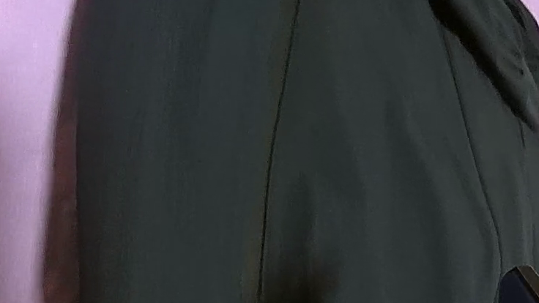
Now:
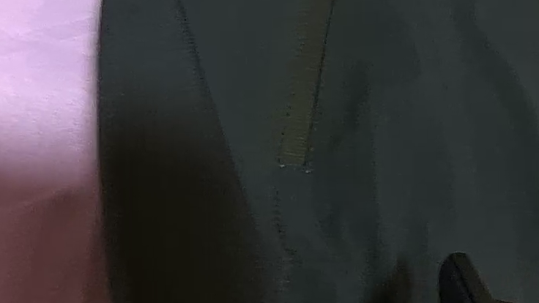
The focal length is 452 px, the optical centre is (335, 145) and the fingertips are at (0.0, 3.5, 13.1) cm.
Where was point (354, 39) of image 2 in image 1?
[300, 148]
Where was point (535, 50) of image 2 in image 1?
[445, 144]
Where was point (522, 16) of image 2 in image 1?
[437, 106]
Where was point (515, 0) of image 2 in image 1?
[433, 87]
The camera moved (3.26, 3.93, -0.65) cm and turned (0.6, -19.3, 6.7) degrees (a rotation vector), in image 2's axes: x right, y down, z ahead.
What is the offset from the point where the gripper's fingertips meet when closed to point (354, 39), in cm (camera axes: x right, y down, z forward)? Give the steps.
Same point in image 1: (300, 148)
Lens distortion: small
Corrected for the turn = (300, 148) rotated by (-0.6, 19.3, -6.7) degrees = (456, 148)
Parallax in y = 148 - 39 = 109 px
Pixels from centre = 148 - 145 = 3 px
Depth = (focal length · move down - pixels from centre · move ahead) / parallax = (452 · 3.93 - 3 · (-0.65)) / 109 = (1776.36 - (-1.95)) / 109 = 1778.31 / 109 = 16.3 cm
Right of the camera = (x - centre x) · depth / focal length = (354 - 335) · 16.3 / 452 = 0.7 cm
Down from the camera = (y - centre y) · depth / focal length = (39 - 145) · 16.3 / 452 = -3.8 cm
Offset = (right, down, depth) - fingertips = (0.7, -3.8, 16.3) - (0.0, 3.5, 13.1) = (0.7, -7.3, 3.2) cm
Is that point where the fingertips would close? no
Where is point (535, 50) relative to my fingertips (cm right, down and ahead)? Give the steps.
Same point in image 1: (445, 144)
Lens distortion: too large to triangulate
Estimated depth ≈ 22.3 cm
Right of the camera ≈ 10.8 cm
Down from the camera ≈ -5.1 cm
Offset = (right, down, depth) - fingertips = (10.8, -5.1, 22.3) - (0.0, 3.5, 13.1) = (10.8, -8.6, 9.2) cm
Is that point where the fingertips would close? no
